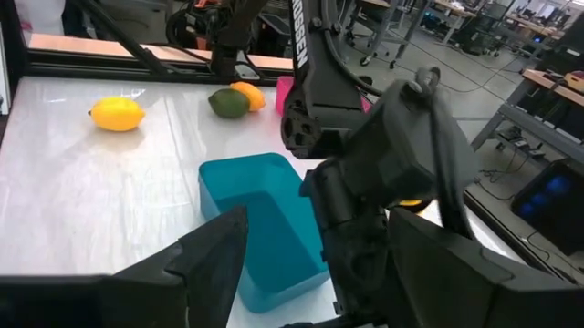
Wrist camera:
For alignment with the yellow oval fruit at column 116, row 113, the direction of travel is left.
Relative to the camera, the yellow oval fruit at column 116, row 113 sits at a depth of 43.8 cm.
